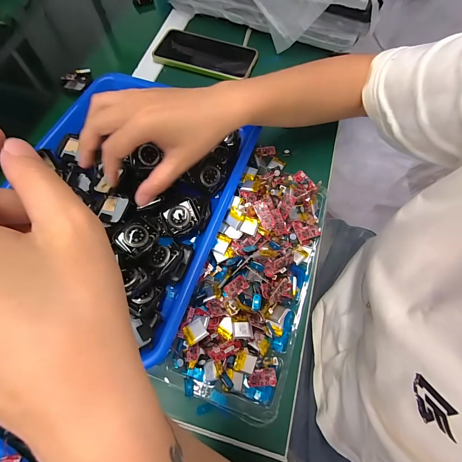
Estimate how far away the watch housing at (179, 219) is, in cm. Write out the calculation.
Edge pixels: (161, 228), (197, 211)
Physical size ≈ 4.3 cm
Apparent size = √((197 − 161)² + (228 − 211)²) = 40 px
Focal length ≈ 270 px
Distance from the camera = focal length × physical size / apparent size = 270 × 4.3 / 40 = 29.0 cm
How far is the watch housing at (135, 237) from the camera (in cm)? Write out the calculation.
Edge pixels: (111, 237), (159, 237)
Physical size ≈ 4.9 cm
Apparent size = 159 − 111 = 48 px
Distance from the camera = focal length × physical size / apparent size = 270 × 4.9 / 48 = 27.6 cm
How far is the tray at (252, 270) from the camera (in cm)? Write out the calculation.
Edge pixels: (301, 172), (217, 407)
Physical size ≈ 26.8 cm
Apparent size = √((301 − 217)² + (407 − 172)²) = 250 px
Distance from the camera = focal length × physical size / apparent size = 270 × 26.8 / 250 = 28.9 cm
